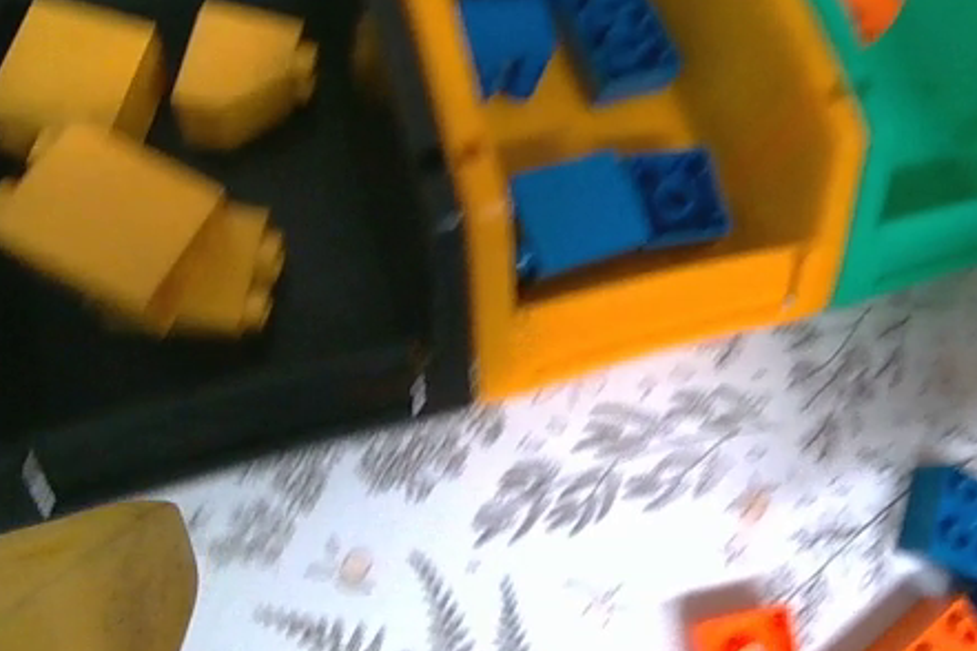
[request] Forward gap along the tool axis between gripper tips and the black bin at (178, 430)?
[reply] 9.6 centimetres
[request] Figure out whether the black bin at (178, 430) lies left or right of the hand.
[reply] Left
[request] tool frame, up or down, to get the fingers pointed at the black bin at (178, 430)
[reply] Down
